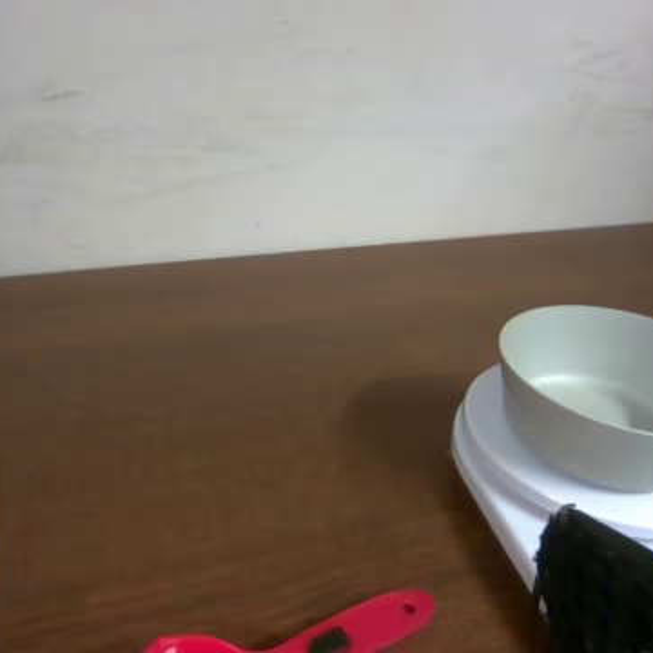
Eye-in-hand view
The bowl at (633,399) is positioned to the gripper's right.
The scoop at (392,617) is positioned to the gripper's right.
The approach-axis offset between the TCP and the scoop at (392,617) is 11 centimeters.
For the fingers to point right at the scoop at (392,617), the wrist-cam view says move down.
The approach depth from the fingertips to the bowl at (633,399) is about 22 centimeters.
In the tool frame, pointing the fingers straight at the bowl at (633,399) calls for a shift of 21 centimeters to the right and 12 centimeters down.
